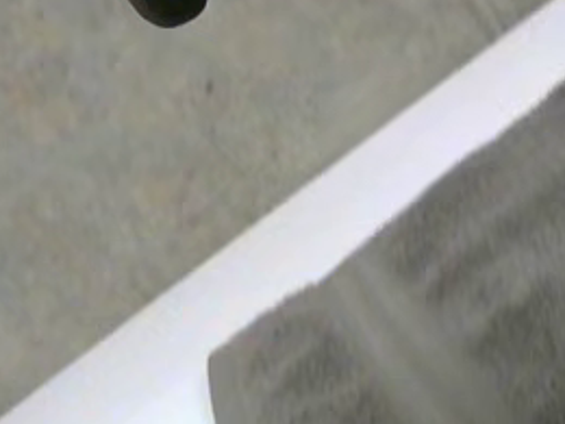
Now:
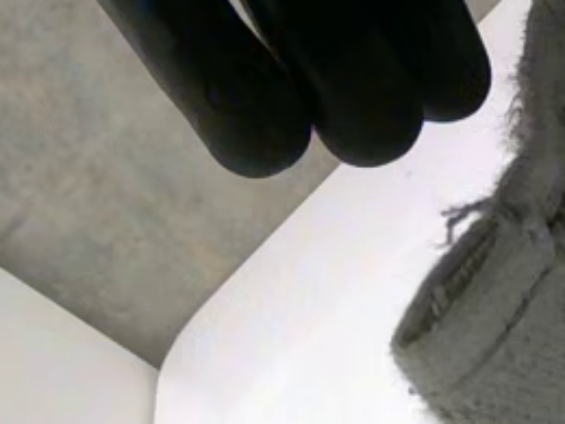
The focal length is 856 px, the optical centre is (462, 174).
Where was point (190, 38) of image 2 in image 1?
moved
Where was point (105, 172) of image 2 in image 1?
out of view
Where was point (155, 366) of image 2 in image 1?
out of view
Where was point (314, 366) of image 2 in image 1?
out of view
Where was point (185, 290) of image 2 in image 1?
out of view
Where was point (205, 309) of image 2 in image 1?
out of view
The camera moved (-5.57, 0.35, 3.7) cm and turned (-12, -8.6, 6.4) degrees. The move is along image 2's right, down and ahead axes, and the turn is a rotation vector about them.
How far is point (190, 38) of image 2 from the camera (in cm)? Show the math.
Match in image 1: it moved, so can't triangulate
Estimated depth ≈ 11.5 cm
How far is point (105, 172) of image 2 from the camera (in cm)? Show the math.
Match in image 1: out of view, so can't triangulate
Estimated depth ≈ 58.3 cm
